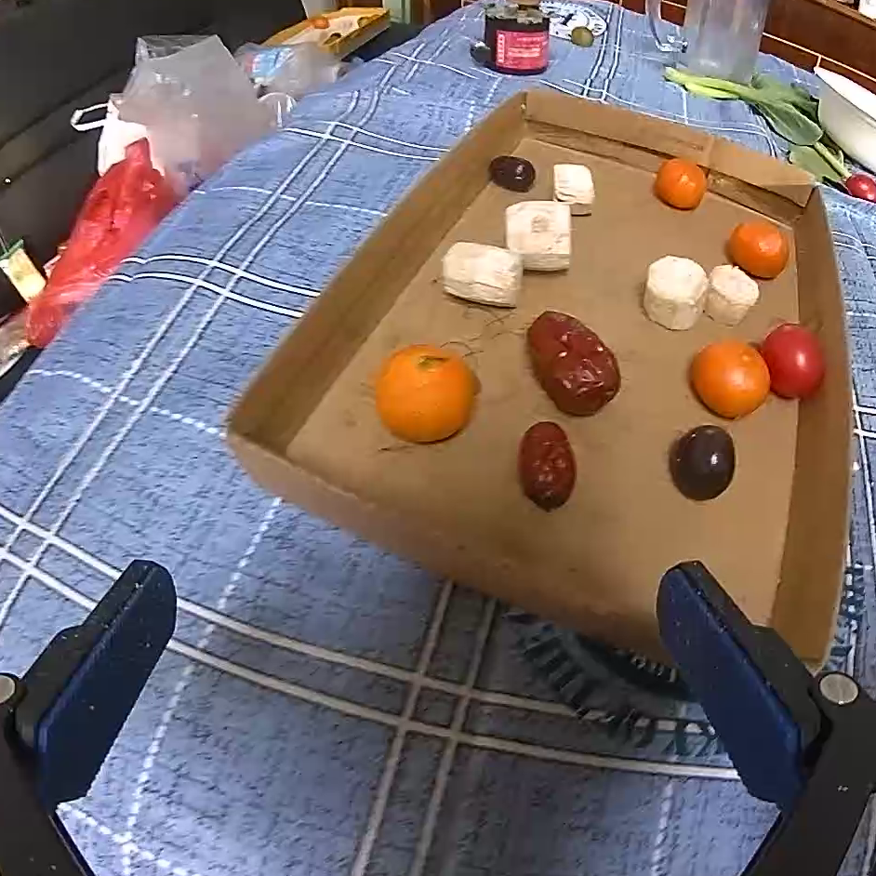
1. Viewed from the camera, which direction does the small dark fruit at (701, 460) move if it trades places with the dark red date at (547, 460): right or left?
left
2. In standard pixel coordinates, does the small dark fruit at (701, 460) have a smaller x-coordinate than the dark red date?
no
